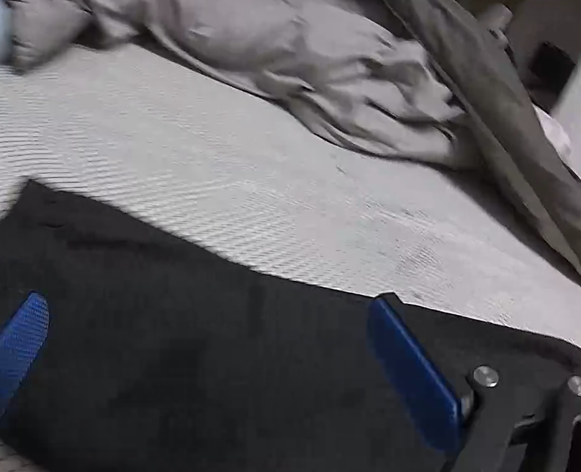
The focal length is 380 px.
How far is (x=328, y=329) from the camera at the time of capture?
0.341 m

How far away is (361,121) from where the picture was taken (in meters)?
0.650

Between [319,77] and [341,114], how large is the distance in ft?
0.246

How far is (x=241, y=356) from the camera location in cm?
28.7

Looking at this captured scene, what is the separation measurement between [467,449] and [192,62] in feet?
2.243

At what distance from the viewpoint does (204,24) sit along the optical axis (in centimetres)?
57.7

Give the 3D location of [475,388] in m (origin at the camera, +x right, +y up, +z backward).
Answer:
(0.045, -0.036, -0.079)

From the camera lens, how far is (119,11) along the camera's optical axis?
1.677ft

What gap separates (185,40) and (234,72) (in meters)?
0.105

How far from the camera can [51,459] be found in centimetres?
17.8

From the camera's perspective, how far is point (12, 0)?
0.359 meters

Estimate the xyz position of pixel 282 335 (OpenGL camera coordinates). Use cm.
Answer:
(-0.5, -8.4, -31.6)

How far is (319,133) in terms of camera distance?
2.152 feet

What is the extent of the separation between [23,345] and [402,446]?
298 mm

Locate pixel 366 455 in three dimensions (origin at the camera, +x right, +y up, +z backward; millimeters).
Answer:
(68, -173, -266)

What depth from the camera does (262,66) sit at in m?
0.632
